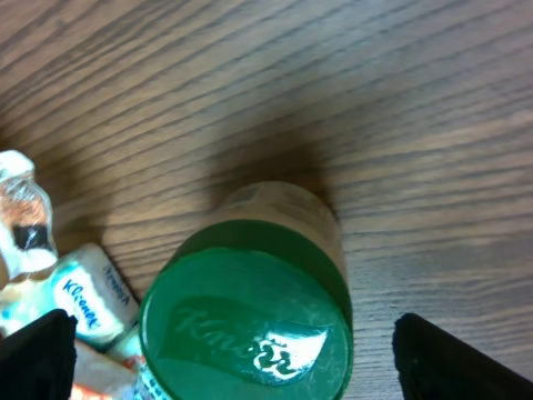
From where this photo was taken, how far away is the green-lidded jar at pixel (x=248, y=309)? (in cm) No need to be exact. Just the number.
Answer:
10
